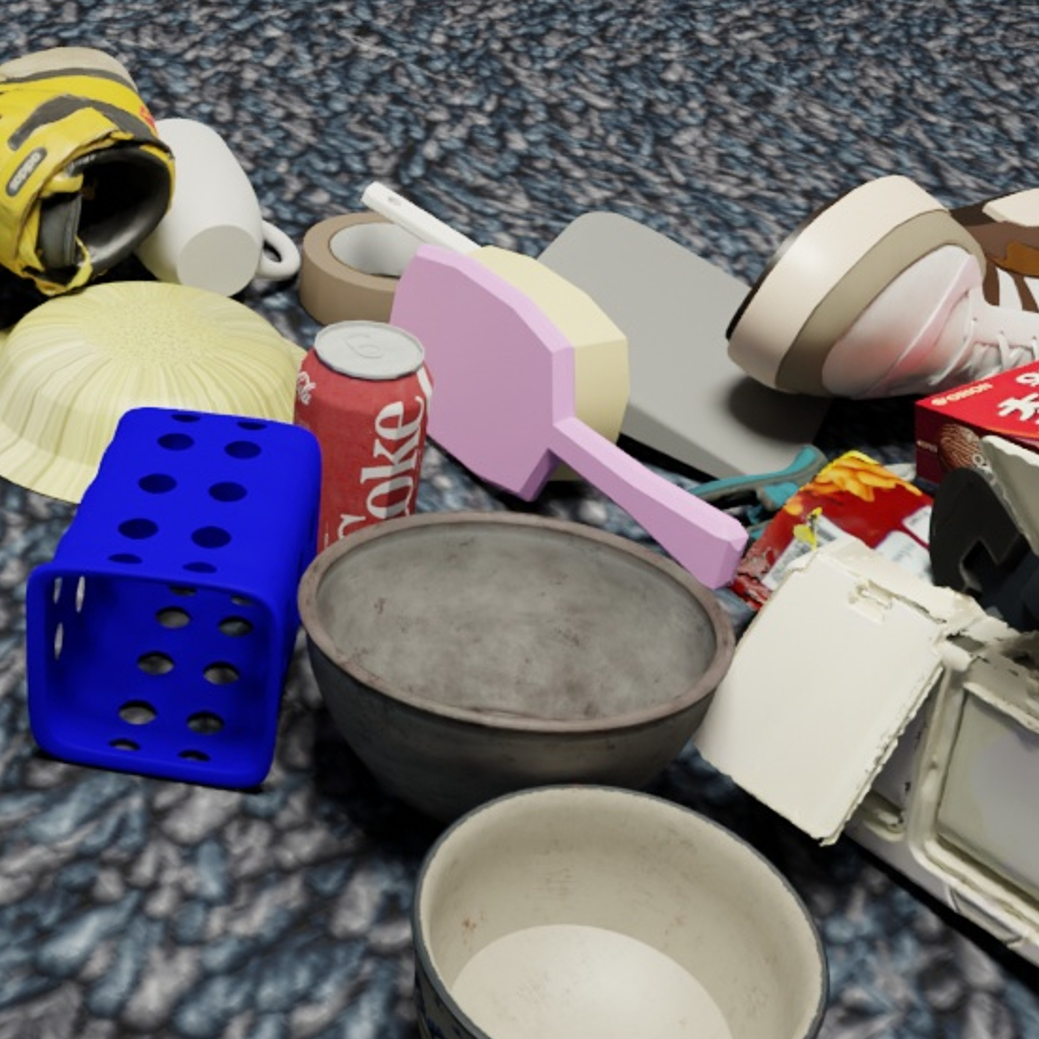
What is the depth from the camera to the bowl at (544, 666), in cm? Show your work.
Opposite edges: (309, 658), (732, 658)
Actual size across the view ~ 14.4 cm
Size in the image = 732 - 309 = 423 px
Focal length ~ 1730 px
Distance = focal length * actual size / size in the image = 1730 * 14.4 / 423 = 58.9 cm
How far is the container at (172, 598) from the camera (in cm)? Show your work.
Opposite edges: (172, 409), (172, 781)
Actual size across the view ~ 13.3 cm
Size in the image = 781 - 409 = 372 px
Distance = focal length * actual size / size in the image = 1730 * 13.3 / 372 = 61.9 cm
